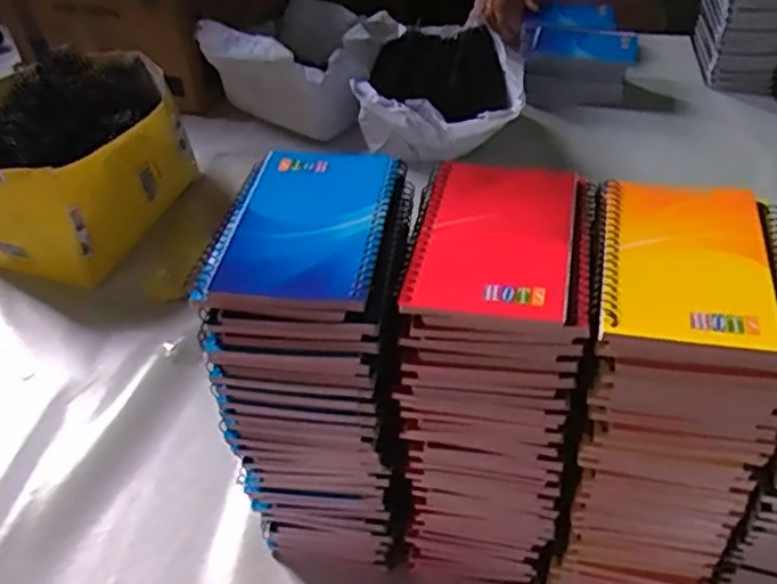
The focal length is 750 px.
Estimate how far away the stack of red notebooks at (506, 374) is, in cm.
48.2
